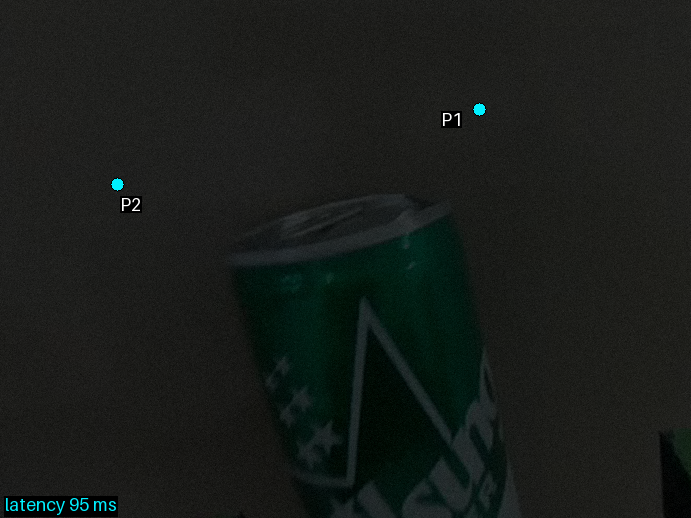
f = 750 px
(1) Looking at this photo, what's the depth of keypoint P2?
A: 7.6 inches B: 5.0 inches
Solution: A: 7.6 inches
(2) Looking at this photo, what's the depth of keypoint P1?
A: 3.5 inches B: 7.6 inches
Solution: B: 7.6 inches
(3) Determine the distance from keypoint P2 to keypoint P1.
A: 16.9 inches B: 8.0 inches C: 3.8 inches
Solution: C: 3.8 inches
